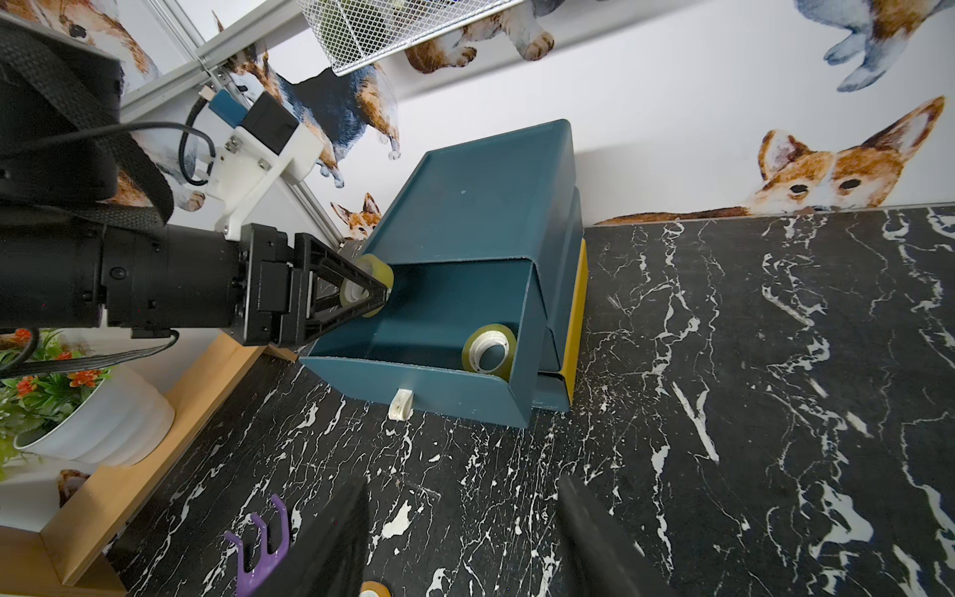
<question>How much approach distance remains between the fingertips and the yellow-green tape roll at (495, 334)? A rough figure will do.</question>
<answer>about 18 centimeters</answer>
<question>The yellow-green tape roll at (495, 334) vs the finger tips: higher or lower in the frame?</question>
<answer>higher</answer>
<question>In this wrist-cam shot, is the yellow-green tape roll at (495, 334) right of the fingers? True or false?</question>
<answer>true</answer>
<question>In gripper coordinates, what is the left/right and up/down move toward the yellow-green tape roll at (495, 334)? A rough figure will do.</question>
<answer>2 centimeters to the right; 6 centimeters down</answer>
